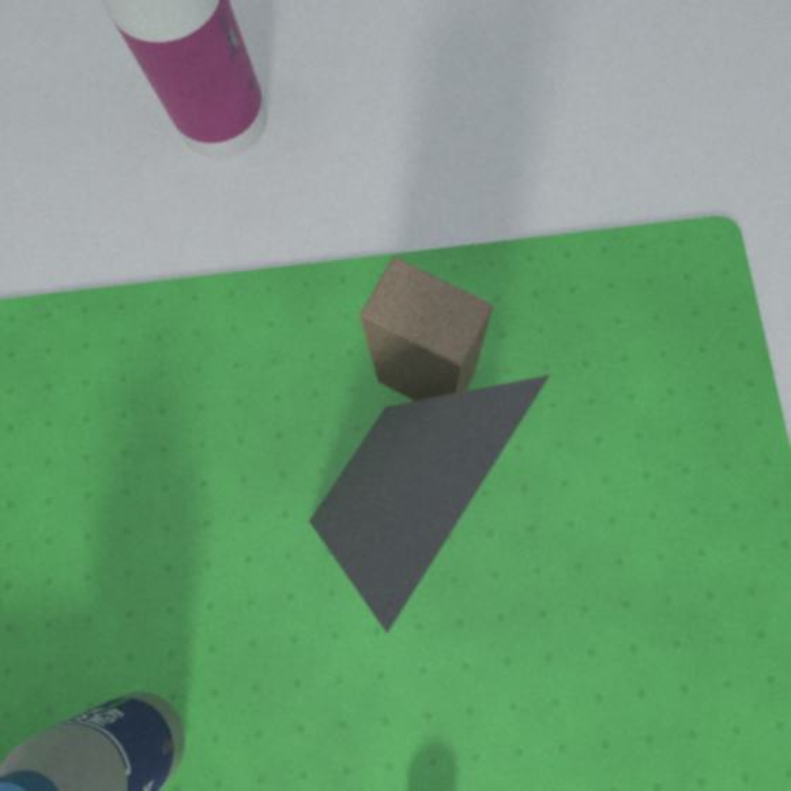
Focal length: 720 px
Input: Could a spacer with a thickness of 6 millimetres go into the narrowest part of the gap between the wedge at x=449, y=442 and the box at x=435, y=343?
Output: Yes.
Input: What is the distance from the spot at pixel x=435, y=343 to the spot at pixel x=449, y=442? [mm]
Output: 59
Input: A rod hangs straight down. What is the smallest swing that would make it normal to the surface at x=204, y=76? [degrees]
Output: 90
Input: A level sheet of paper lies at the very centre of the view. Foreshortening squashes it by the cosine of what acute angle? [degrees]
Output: 12
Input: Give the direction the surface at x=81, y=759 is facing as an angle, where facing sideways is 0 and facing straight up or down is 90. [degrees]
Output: 23
